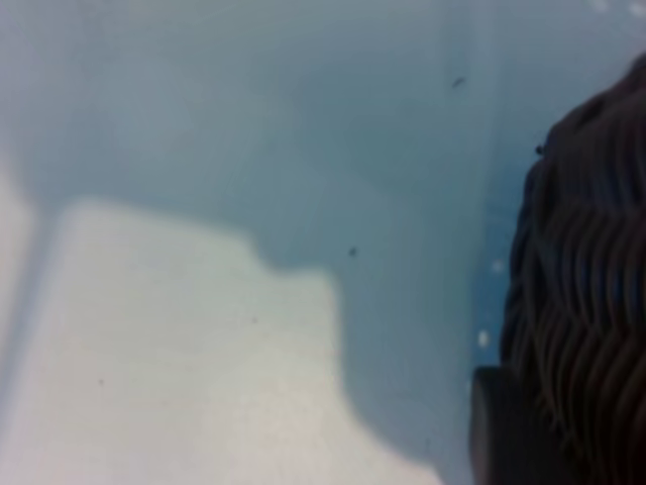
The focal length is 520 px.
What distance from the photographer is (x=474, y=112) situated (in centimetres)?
13.7

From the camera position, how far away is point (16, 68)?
0.121 meters

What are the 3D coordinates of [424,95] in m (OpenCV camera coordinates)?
(0.024, -0.034, 0.135)

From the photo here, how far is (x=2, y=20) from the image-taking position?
0.118 m

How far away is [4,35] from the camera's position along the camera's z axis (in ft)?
0.390

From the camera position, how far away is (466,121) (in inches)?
5.41

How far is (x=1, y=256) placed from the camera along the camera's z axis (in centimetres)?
13.0

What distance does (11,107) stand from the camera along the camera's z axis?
12.2 centimetres

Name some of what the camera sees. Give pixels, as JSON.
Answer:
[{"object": "wicker", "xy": [590, 273]}]

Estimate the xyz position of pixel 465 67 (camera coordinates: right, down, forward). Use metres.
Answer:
(0.035, -0.041, 0.134)

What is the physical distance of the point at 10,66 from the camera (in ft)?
0.394
